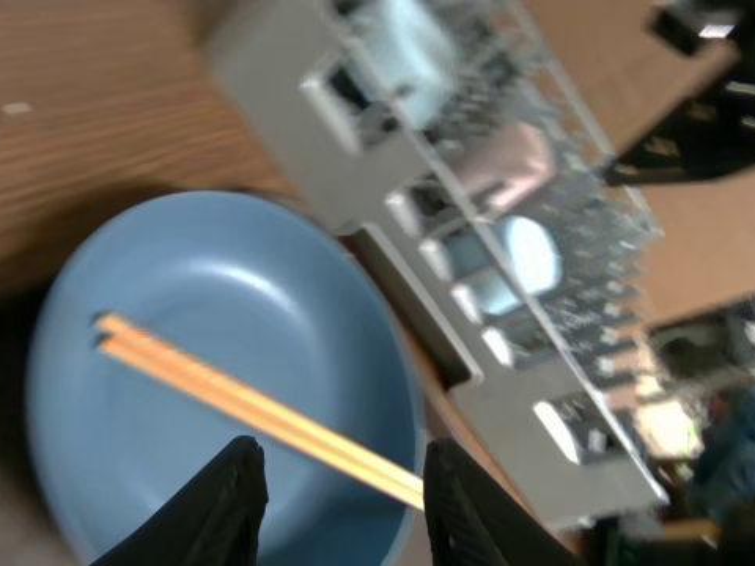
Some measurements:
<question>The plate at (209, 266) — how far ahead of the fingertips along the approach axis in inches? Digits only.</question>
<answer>7.3</answer>
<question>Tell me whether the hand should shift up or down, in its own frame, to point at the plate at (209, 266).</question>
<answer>down</answer>
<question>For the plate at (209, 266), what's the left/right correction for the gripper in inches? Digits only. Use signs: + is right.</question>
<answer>-2.8</answer>
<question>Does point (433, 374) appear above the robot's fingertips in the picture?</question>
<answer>yes</answer>
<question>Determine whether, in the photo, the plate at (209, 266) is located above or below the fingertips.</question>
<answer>above</answer>
